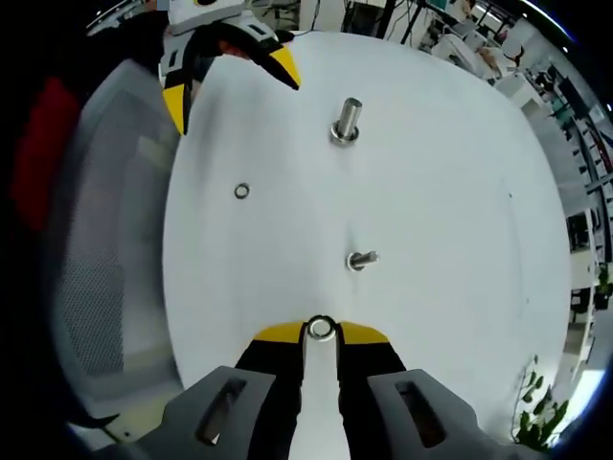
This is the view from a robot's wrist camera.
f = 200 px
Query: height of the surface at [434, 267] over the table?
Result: 0.0 cm
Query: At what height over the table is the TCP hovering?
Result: 7.6 cm
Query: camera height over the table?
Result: 21.1 cm
